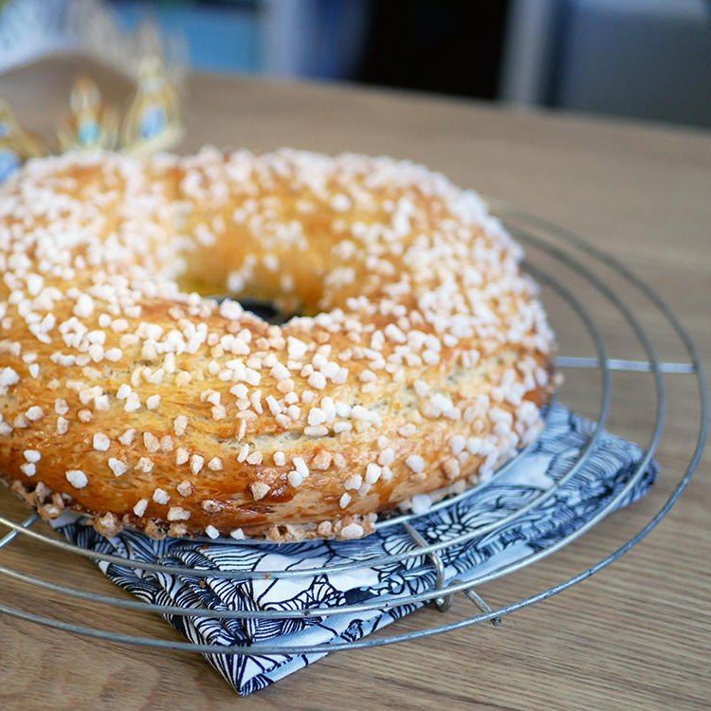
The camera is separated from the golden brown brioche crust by 0.44 meters.
